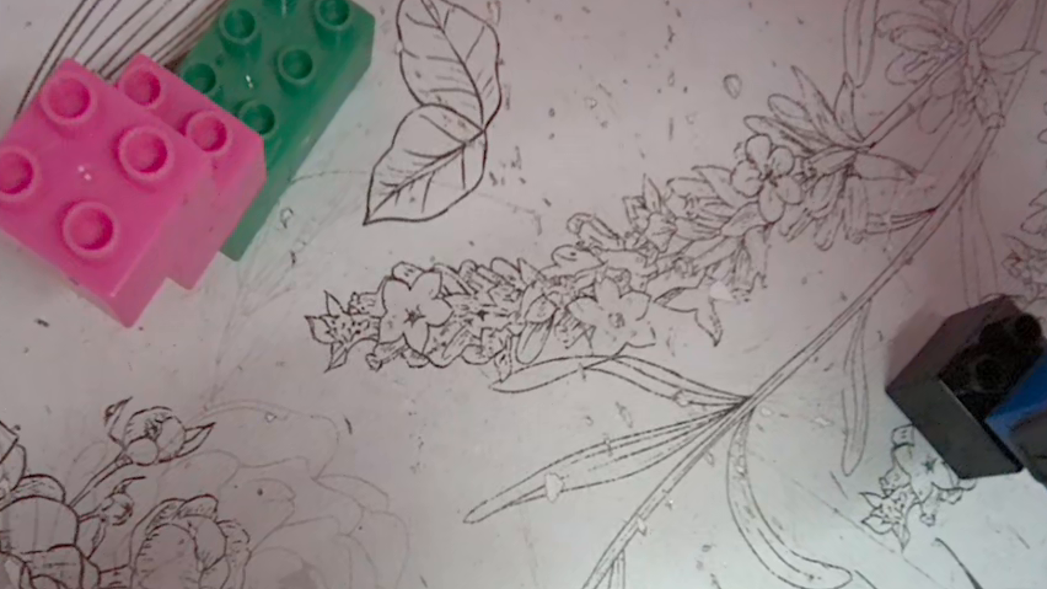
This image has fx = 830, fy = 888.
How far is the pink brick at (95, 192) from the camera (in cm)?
13.8
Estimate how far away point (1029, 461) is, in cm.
19.9
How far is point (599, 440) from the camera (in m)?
0.215
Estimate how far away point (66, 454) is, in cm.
19.6
